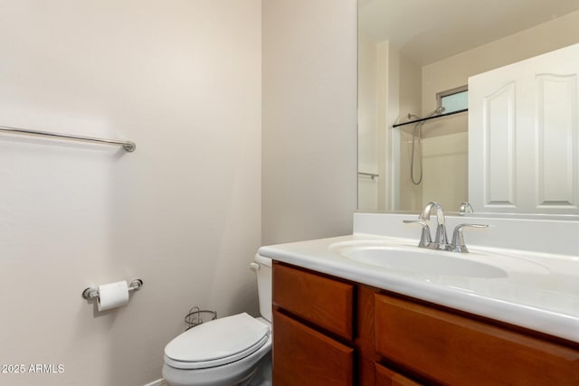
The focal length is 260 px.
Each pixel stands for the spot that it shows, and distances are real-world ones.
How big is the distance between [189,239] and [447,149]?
4.38 ft

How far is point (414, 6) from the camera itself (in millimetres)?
1131

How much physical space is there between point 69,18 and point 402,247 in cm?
167

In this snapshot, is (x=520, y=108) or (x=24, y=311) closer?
(x=520, y=108)

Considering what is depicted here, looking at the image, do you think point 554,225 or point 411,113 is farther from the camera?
point 411,113

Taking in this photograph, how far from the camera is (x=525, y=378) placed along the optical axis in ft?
1.28

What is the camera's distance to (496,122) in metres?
0.89

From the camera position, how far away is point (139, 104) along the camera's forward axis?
1.33 m

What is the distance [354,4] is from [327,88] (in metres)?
0.40

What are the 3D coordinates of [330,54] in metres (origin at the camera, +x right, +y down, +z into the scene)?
(0.22, -0.73, 1.38)

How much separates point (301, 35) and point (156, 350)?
1903mm

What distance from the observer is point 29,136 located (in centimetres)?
106

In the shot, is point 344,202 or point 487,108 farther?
point 344,202

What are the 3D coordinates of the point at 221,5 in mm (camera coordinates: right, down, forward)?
(-421, -1155, 1624)

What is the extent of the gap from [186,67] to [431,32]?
123cm

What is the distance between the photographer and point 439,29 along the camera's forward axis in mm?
1052

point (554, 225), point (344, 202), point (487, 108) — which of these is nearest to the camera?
point (554, 225)

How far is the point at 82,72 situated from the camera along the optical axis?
1.18m

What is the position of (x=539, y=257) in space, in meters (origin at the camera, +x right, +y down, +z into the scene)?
(0.71, 0.18, 0.75)

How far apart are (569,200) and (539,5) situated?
2.06 feet

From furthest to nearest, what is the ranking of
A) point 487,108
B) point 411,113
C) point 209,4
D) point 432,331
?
1. point 209,4
2. point 411,113
3. point 487,108
4. point 432,331

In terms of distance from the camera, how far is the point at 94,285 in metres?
1.19

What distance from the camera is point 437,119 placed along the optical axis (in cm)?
104
